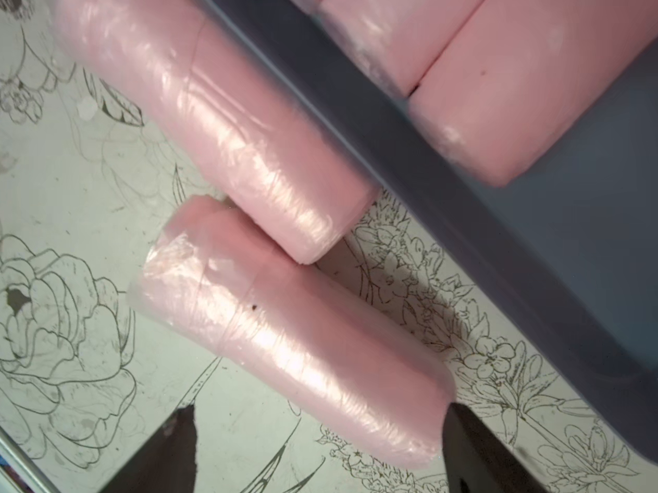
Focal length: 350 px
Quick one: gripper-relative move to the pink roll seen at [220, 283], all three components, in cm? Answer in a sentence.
The move is 4.0 centimeters to the left, 1.1 centimeters up and 4.9 centimeters forward.
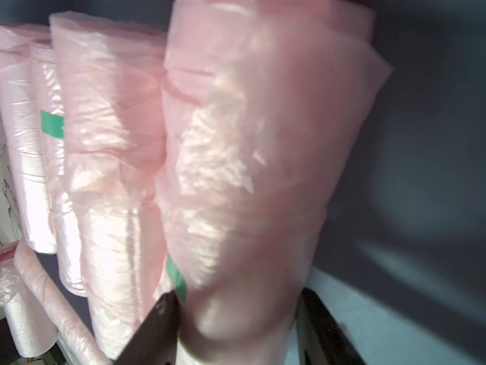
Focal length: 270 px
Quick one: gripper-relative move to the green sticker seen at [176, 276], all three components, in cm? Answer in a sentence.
The move is 2.0 centimeters to the left, 2.0 centimeters up and 0.4 centimeters back.
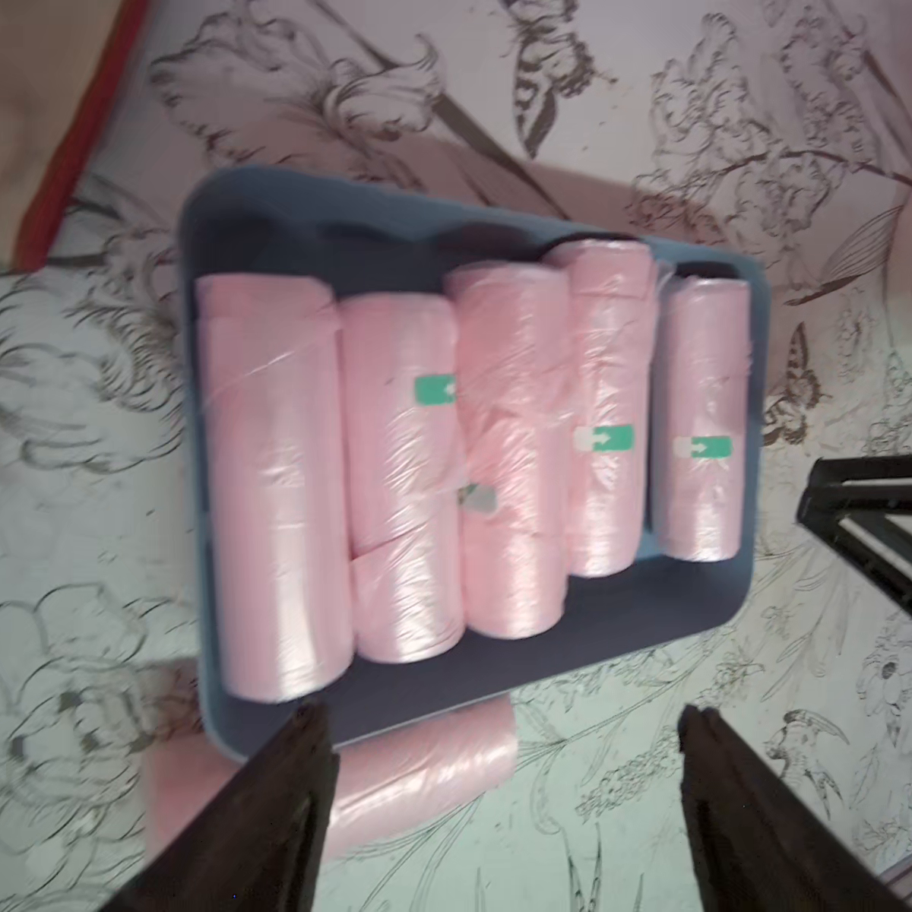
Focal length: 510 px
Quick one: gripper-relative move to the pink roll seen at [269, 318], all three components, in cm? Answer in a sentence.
The move is 7.3 centimeters to the left, 5.1 centimeters up and 9.1 centimeters forward.
